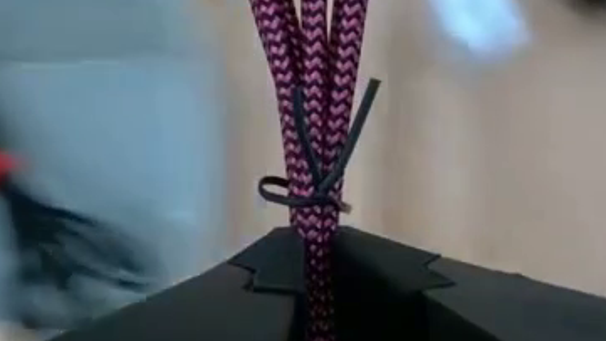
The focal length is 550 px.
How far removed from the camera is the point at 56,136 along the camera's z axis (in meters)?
0.269

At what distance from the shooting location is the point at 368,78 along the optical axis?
0.836 feet

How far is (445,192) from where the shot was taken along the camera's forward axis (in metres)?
0.248

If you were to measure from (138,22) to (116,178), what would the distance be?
0.080m

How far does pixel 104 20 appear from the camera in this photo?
228 millimetres

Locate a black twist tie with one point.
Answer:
(321, 190)

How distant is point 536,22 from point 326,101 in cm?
18.9

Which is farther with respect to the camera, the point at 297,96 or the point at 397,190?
the point at 397,190

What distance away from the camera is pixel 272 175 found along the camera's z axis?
253mm

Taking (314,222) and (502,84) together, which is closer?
(314,222)

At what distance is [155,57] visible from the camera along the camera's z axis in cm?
26.5

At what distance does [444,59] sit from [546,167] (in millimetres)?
64

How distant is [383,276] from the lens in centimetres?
7.3

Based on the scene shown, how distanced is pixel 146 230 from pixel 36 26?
0.360ft

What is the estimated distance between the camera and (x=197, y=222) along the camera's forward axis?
0.259 m

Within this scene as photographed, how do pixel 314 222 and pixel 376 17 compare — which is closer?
pixel 314 222

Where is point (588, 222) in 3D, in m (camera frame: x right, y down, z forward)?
(0.120, 0.022, 0.241)

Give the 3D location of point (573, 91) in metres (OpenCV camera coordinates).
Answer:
(0.117, -0.035, 0.245)
